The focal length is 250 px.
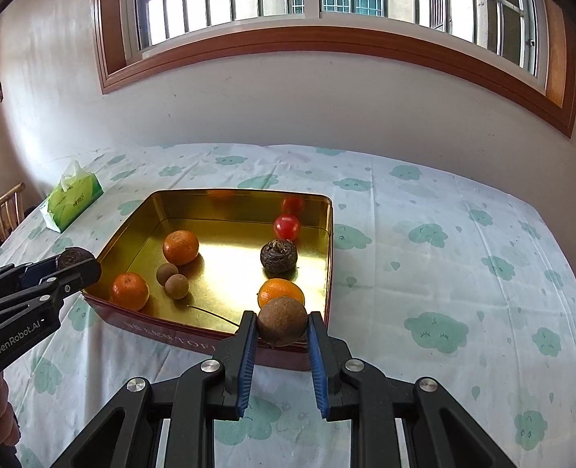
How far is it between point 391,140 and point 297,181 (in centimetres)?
32.2

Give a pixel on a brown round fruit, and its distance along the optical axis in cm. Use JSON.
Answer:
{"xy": [283, 321], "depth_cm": 10.5}

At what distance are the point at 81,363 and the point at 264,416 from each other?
0.640ft

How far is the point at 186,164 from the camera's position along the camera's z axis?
0.477 m

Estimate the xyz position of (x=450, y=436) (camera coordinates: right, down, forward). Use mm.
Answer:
(48, 57, 41)

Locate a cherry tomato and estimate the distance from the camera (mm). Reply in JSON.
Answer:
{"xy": [287, 226], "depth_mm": 273}

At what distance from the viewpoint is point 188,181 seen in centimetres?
41.7

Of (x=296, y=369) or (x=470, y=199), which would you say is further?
(x=470, y=199)

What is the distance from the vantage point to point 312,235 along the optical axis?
294mm

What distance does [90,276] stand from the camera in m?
0.137

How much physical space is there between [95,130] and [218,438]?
118.4 cm

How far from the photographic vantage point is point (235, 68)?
1.752 ft

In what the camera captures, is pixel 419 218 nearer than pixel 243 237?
No

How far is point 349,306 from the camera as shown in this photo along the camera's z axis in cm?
22.1

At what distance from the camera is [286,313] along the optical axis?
0.107 metres

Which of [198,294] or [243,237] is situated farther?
[243,237]

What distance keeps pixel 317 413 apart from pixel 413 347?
0.102 metres

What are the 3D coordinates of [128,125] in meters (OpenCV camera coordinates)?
(-0.587, -0.421, 0.722)

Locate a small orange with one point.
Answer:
[280,291]

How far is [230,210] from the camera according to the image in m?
0.307
